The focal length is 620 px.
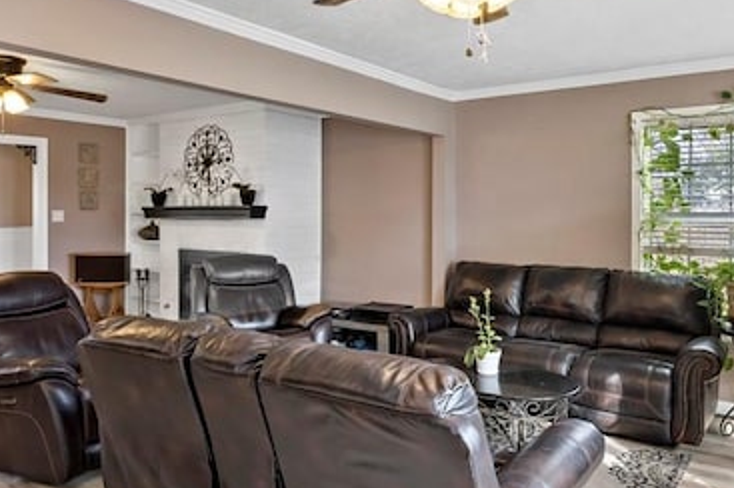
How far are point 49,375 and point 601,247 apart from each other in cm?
394

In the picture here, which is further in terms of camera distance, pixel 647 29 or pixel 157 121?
pixel 157 121

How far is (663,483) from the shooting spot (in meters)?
3.26

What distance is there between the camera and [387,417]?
1743 millimetres

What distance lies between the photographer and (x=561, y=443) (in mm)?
2160

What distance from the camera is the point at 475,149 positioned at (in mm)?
5624

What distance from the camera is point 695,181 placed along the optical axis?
14.8 ft

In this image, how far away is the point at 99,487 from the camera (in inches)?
128

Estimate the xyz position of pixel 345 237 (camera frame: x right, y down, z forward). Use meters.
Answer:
(-0.22, -0.08, 6.47)

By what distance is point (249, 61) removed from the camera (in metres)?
3.66

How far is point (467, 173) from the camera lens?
5.68m

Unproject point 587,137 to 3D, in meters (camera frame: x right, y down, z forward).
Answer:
(1.79, -0.87, 4.95)

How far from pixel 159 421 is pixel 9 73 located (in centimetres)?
317

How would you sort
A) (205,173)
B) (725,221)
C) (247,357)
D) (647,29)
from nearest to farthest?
(247,357) → (647,29) → (725,221) → (205,173)

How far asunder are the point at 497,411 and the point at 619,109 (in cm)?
266

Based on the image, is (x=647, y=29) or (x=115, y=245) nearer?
(x=647, y=29)

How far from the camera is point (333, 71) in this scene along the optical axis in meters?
4.27

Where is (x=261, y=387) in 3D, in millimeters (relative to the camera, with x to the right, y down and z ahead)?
(-338, 455, 2039)

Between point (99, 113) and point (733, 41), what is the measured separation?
20.7 ft

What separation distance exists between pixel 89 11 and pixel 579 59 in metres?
3.19

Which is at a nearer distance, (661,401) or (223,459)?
(223,459)

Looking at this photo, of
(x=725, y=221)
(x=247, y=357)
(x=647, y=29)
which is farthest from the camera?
(x=725, y=221)

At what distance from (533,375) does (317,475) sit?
1.90 metres
